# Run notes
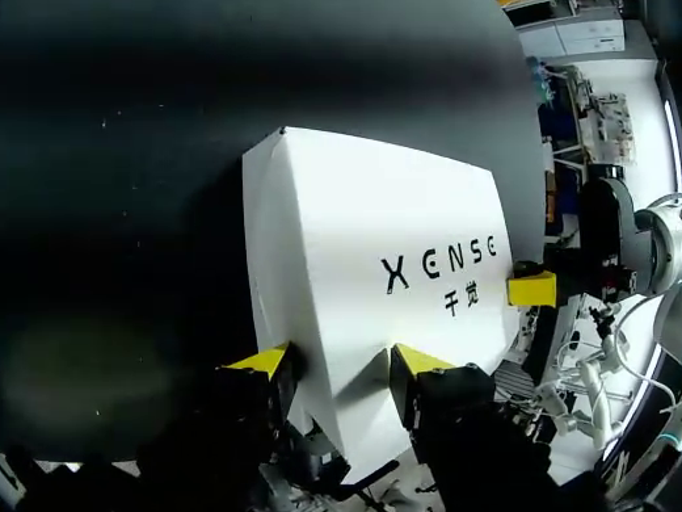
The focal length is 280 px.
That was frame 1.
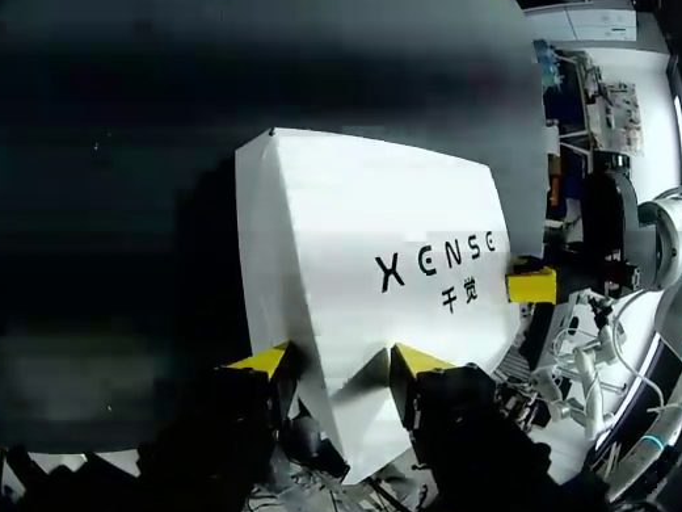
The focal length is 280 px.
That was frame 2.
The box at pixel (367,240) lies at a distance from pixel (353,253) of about 10 millimeters.
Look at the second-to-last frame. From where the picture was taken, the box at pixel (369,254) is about 114 millimeters away.
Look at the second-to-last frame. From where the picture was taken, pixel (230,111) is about 119 millimeters away.
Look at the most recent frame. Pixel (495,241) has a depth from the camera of 181 millimeters.
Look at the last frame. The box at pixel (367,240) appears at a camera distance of 115 millimeters.
